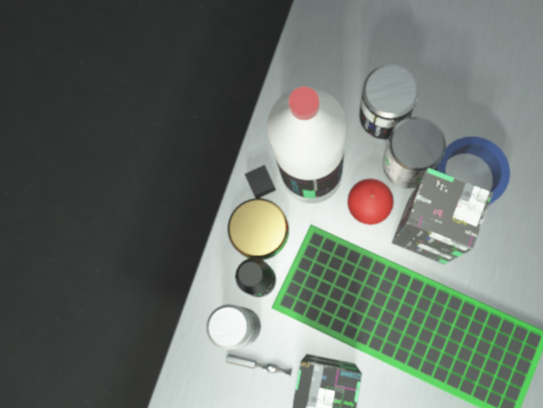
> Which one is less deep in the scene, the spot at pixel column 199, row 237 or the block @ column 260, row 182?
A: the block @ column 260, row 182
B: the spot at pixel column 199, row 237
A
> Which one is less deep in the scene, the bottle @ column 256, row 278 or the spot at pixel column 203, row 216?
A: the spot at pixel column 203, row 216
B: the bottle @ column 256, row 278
B
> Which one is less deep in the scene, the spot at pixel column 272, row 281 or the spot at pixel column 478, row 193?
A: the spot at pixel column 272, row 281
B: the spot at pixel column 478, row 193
B
